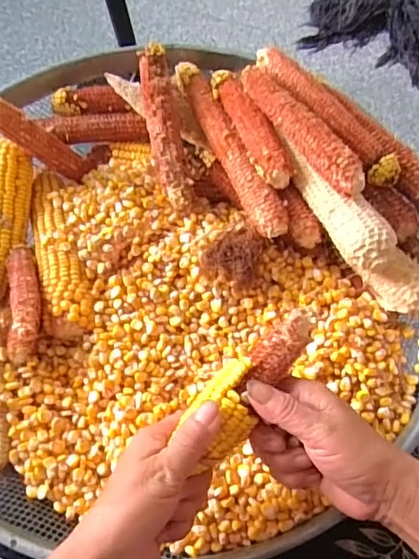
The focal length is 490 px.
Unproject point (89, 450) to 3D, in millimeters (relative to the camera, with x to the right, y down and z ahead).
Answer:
(-99, 141, 398)

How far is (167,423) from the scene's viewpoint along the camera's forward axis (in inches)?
12.91

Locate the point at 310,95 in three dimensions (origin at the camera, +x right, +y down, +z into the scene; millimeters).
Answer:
(94, -169, 471)

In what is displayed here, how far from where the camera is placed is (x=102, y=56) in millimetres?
550

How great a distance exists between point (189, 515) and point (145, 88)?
39.1 cm

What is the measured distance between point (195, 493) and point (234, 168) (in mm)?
293

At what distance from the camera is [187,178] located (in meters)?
0.489

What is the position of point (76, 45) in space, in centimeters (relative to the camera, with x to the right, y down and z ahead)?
(-32.2, -56.1, 122.2)

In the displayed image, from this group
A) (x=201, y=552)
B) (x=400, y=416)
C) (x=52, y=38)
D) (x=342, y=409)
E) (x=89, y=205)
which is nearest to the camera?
(x=342, y=409)

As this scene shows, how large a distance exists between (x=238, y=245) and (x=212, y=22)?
3.313 ft

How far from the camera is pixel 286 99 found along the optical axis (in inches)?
17.66

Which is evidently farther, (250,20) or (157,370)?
(250,20)

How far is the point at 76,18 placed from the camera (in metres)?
1.270

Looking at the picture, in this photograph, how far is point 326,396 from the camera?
0.324m

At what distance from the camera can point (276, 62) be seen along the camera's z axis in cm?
49.3

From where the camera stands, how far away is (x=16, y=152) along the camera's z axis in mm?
498

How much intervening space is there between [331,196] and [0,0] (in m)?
1.280

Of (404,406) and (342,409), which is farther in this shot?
(404,406)

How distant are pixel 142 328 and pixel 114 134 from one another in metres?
0.224

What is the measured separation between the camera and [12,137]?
18.63 inches

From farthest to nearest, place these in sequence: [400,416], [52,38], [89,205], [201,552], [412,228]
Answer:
[52,38] > [89,205] > [412,228] > [400,416] > [201,552]

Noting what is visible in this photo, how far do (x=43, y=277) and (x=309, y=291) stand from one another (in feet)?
0.825

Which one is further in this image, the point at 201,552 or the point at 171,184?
the point at 171,184
